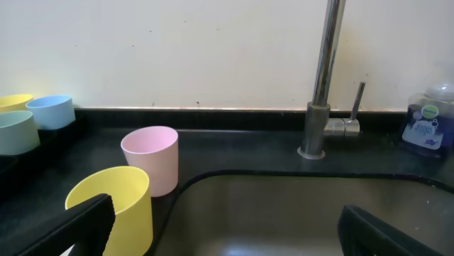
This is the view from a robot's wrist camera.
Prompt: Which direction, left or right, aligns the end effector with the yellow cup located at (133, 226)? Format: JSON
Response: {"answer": "left"}

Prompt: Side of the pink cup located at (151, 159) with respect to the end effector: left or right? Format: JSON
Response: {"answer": "left"}

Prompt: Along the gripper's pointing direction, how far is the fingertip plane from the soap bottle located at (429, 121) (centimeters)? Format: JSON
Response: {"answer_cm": 28.4}

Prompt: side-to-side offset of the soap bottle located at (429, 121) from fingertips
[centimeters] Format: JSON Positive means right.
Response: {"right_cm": 33.6}

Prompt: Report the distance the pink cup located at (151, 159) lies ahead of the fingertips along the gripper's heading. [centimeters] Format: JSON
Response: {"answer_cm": 17.2}

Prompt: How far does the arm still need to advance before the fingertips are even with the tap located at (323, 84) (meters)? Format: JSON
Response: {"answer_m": 0.288}

